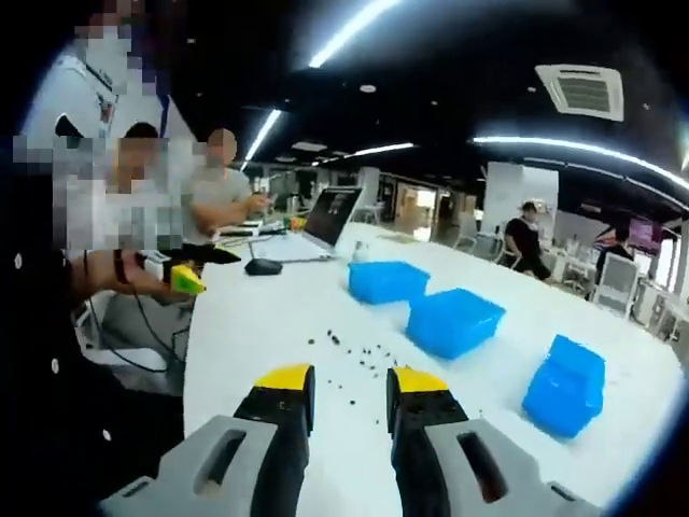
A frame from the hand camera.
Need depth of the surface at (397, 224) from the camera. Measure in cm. 489.8
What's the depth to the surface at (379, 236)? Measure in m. 1.297
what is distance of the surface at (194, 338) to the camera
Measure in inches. 10.2
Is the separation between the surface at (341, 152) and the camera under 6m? Yes.
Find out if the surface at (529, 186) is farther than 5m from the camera No.
